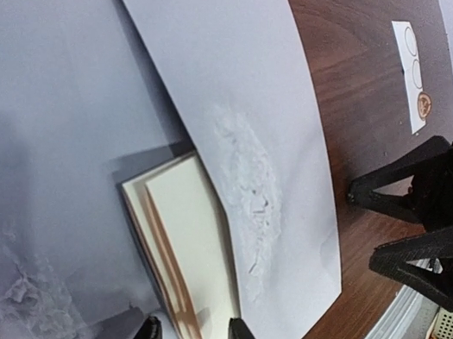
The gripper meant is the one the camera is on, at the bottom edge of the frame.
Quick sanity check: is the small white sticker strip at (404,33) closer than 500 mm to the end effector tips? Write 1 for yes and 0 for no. 1
